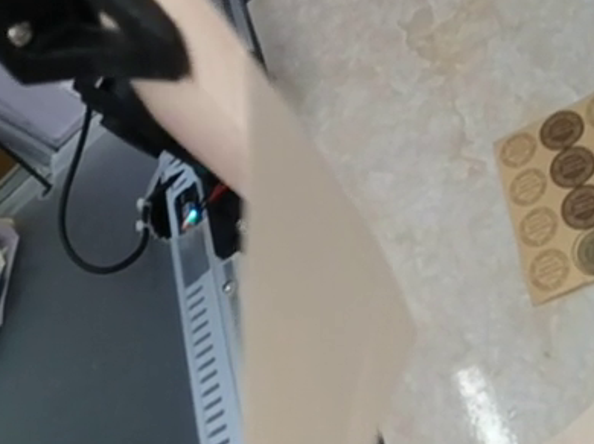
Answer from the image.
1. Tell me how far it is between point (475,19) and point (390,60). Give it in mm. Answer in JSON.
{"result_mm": 72}
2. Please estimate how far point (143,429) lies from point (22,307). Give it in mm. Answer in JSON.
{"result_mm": 263}
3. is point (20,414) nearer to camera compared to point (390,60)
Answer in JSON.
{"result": false}
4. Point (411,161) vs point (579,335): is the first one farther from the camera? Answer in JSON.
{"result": true}
